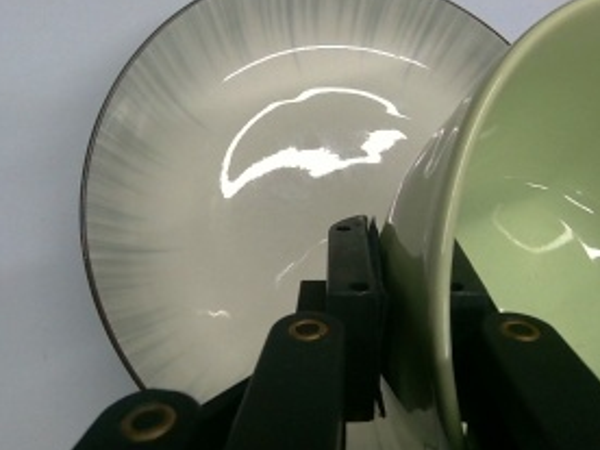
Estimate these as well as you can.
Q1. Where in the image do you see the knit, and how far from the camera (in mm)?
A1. I can't spot any knit.

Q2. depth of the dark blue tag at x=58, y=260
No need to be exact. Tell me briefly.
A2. I can't see the dark blue tag here.

Q3. Find the depth of the spot at pixel x=511, y=227. No need to be exact. Use a full sentence.
A3. From where the picture was taken, the spot at pixel x=511, y=227 is about 158 mm away.

Q4. Where in the image do you see a grey streaked plate, and how far from the camera (in mm)?
A4. x=207, y=190, 166 mm

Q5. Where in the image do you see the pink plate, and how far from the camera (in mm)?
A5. I can't see the pink plate here.

